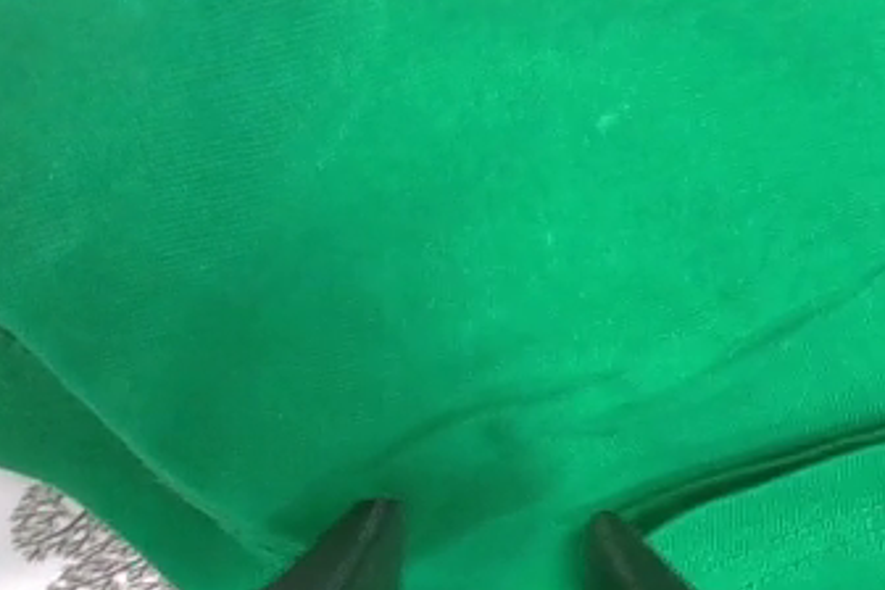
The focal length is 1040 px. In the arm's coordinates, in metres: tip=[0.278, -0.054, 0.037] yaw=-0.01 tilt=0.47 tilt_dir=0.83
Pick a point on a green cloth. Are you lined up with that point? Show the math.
Green cloth: at (817, 167)
Where the gripper would land: (465, 487)
Gap right in the picture ≈ 0.054 m
Gap up in the picture ≈ 0.045 m
Picture right, in the arm's axes = (cos(yaw), sin(yaw)) = (cos(-0.01), sin(-0.01)) = (1.000, -0.010)
Picture up, in the arm's axes = (-sin(yaw), cos(yaw)) = (0.010, 1.000)
Move = gap right * picture right + gap up * picture up = 0.054 * (1.000, -0.010) + 0.045 * (0.010, 1.000) = (0.054, 0.044) m
Goal = tip + move = (0.278, -0.054) + (0.054, 0.044) = (0.332, -0.010) m
Distance to move = sqrt(0.054^2 + 0.044^2) = 0.070 m
Lined up (within 0.02 m)? 0.070 >= 0.02, so no
